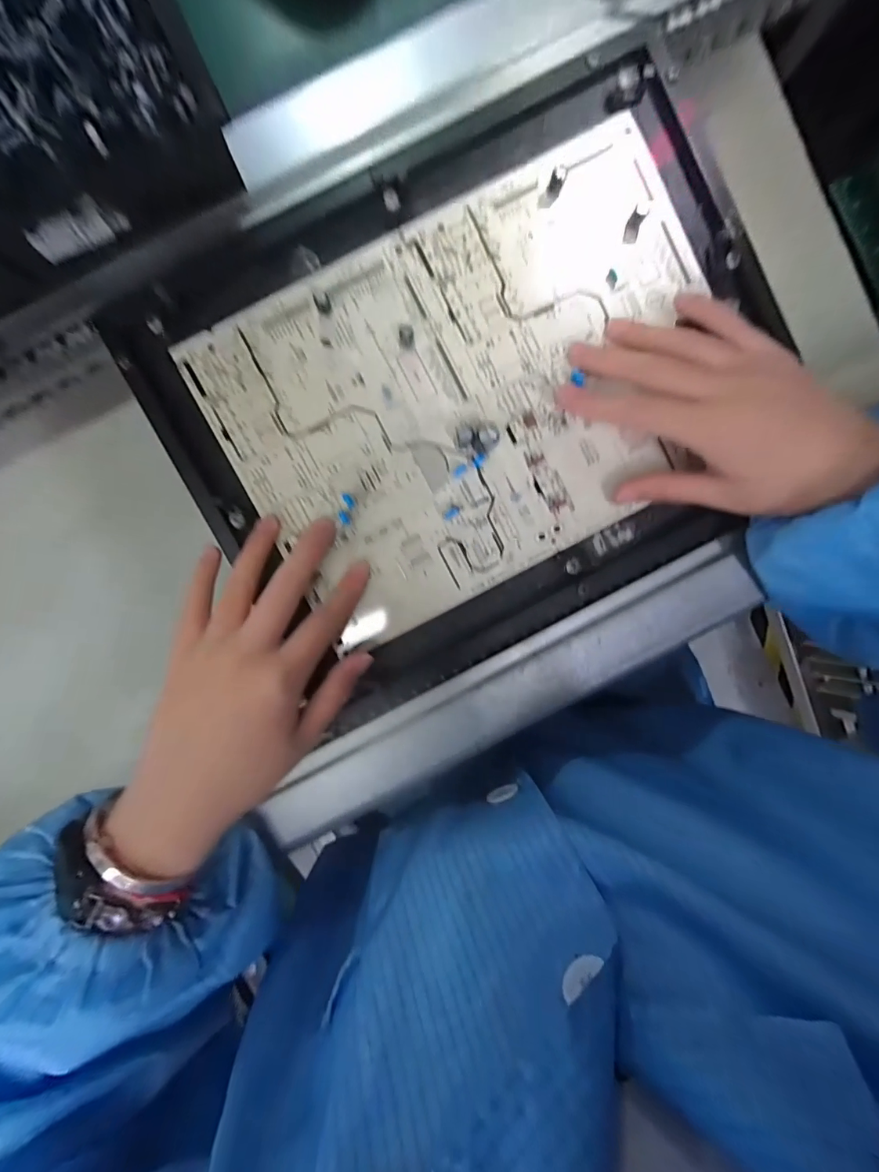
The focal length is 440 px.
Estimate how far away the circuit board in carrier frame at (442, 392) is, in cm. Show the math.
Edge pixels: (210, 532), (752, 252)
Actual span ≈ 34.3 cm
Span in the image = sqrt((752 - 210)^2 + (532 - 252)^2) = 610 px
Distance from the camera = focal length * actual span / span in the image = 440 * 34.3 / 610 = 24.7 cm
